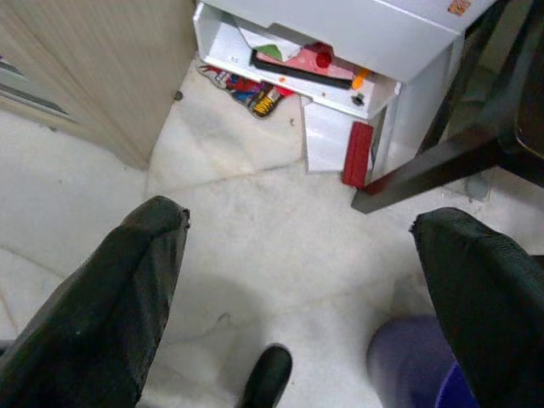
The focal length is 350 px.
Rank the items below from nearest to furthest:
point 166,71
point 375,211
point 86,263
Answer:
point 86,263
point 166,71
point 375,211

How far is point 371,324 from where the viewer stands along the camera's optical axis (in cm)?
69.0

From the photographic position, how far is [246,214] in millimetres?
703

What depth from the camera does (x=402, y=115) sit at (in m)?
0.628

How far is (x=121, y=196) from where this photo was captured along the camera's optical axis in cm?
67.9

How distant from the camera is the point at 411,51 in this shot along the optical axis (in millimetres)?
514

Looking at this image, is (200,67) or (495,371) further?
(200,67)

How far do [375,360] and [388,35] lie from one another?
56.6 cm

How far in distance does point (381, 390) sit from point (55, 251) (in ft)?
2.164

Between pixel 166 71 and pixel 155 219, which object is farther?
pixel 166 71

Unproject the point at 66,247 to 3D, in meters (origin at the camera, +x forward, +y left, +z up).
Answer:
(0.654, 0.388, -0.089)

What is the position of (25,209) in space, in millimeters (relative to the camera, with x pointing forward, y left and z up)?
(654, 466, -16)

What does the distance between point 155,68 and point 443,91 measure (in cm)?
47.1

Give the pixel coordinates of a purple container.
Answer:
(408, 366)

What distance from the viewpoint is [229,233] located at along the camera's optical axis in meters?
0.694

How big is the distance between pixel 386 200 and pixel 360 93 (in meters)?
0.247

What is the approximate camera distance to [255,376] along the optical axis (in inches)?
25.42

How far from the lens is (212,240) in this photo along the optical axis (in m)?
0.688
